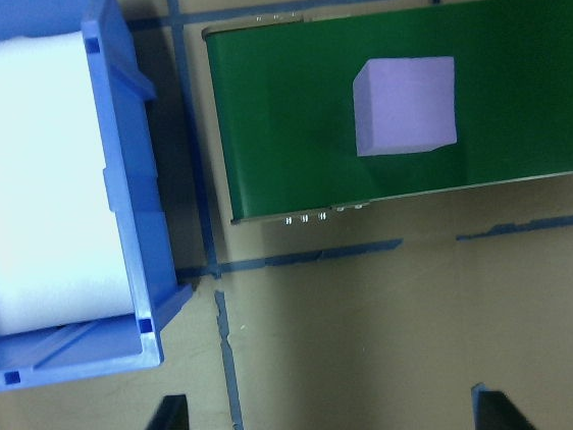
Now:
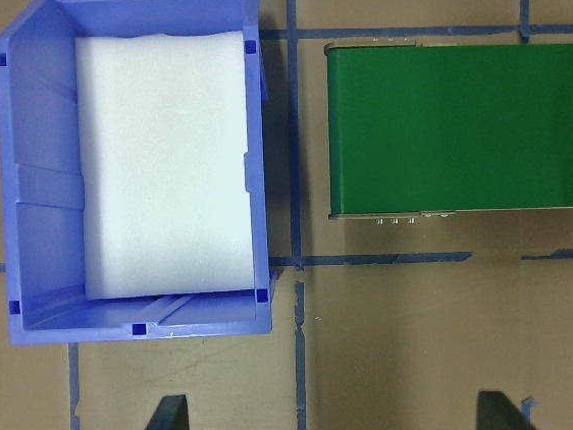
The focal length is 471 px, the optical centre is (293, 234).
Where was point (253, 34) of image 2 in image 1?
[93, 30]
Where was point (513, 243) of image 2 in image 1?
[445, 223]
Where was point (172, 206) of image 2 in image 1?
[61, 227]
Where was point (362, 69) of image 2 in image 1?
[246, 52]
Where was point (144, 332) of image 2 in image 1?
[18, 381]
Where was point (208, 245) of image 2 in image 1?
[106, 265]
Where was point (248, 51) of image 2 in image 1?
[90, 50]
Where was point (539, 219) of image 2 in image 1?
[471, 195]
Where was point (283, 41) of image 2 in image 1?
[167, 29]
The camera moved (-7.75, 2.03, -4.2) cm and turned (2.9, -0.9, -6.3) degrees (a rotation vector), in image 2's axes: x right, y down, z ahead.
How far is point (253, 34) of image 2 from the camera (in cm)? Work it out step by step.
In image 1: (93, 30)
Lens distortion: small
Corrected for the turn = (93, 30) rotated by (-2.9, 0.9, 6.3) degrees = (127, 39)
Disparity in x = 127 - 253 = -126 px
Pixels from centre = 127 - 293 = -166 px
Depth = (focal length * move right - pixels from centre * move ahead) / disparity = (471 * (-7.75) - (-166) * (-4.2)) / (-126) = (-3650.25 - 697.2) / (-126) = -4347.45 / (-126) = 34.5 cm
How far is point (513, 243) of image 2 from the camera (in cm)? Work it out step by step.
In image 1: (445, 223)
Lens distortion: small
Corrected for the turn = (445, 223) rotated by (-2.9, 0.9, 6.3) degrees = (452, 264)
Disparity in x = 452 - 513 = -61 px
Pixels from centre = 452 - 293 = 159 px
Depth = (focal length * move right - pixels from centre * move ahead) / disparity = (471 * (-7.75) - 159 * (-4.2)) / (-61) = (-3650.25 - (-667.8)) / (-61) = -2982.45 / (-61) = 48.9 cm
